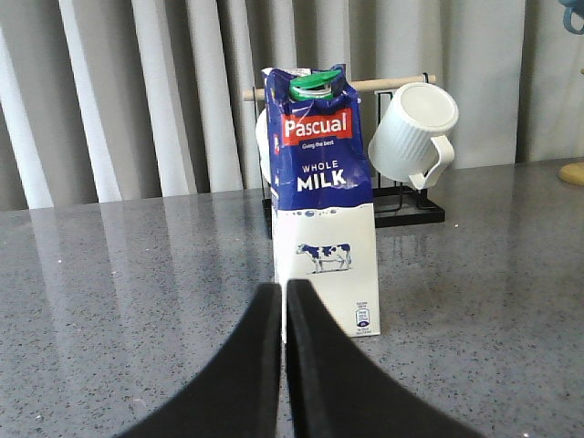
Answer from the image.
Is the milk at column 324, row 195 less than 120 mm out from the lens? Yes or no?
No
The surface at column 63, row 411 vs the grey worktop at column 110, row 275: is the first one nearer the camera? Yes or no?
Yes
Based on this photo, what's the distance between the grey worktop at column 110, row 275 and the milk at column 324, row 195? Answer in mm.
Looks like 296 mm.
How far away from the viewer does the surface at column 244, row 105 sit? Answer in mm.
Depth: 729 mm.
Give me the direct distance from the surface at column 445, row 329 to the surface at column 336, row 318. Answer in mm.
It's about 88 mm.
